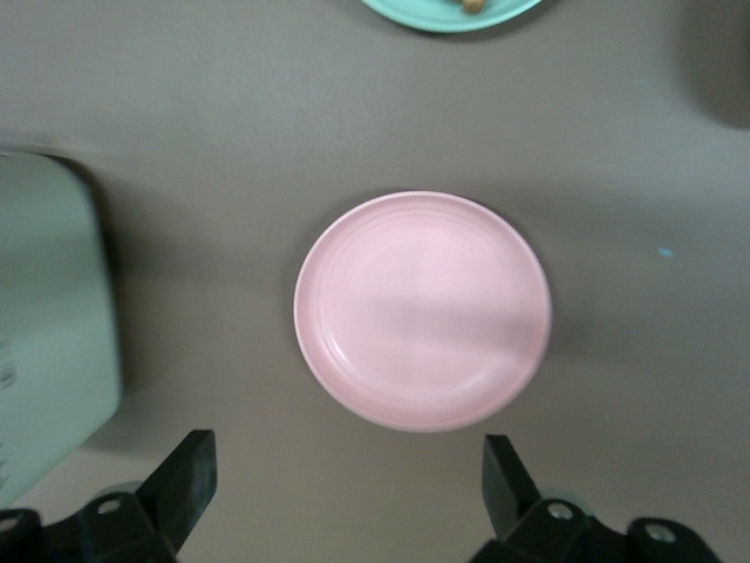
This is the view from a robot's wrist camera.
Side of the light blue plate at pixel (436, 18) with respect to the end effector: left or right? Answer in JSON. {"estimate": "right"}
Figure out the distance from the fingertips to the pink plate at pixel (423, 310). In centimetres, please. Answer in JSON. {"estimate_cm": 22.1}
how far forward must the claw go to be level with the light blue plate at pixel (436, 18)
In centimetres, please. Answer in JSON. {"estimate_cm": 16.5}
